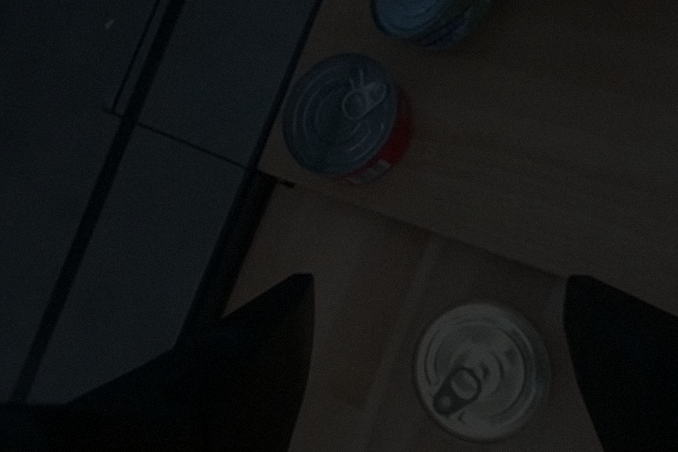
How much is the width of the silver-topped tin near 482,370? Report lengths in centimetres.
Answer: 8.3 centimetres
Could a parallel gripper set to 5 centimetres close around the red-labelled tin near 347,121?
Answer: no
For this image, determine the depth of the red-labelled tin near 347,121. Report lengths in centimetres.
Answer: 36.8 centimetres
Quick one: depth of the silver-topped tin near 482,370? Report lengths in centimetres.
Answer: 33.6 centimetres
